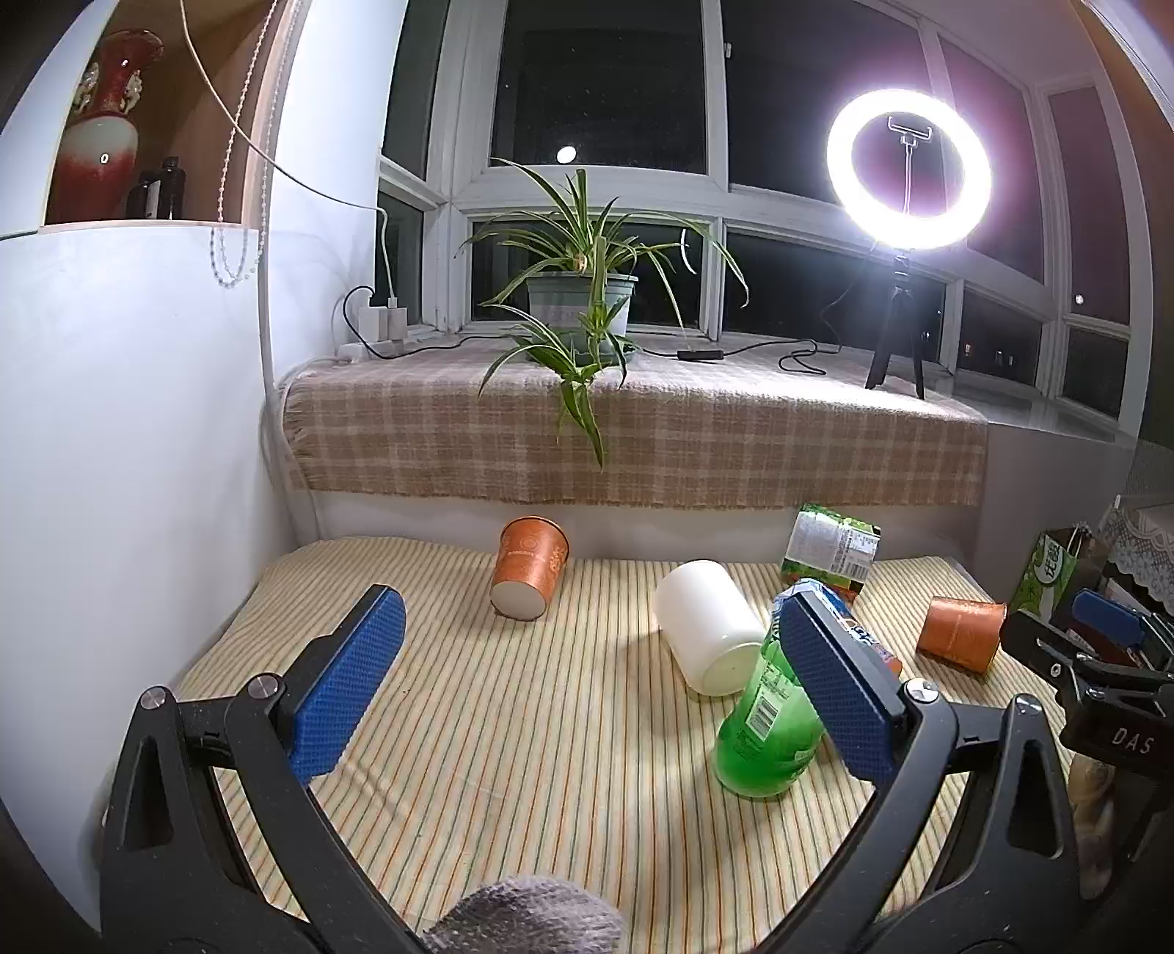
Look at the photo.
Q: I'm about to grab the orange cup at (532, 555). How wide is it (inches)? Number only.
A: 2.4
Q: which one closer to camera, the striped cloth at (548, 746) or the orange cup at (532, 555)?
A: striped cloth
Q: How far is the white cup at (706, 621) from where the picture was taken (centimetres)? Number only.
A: 32.0
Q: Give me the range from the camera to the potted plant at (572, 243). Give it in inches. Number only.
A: 20.8
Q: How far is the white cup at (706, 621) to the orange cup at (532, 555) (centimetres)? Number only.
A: 17.6
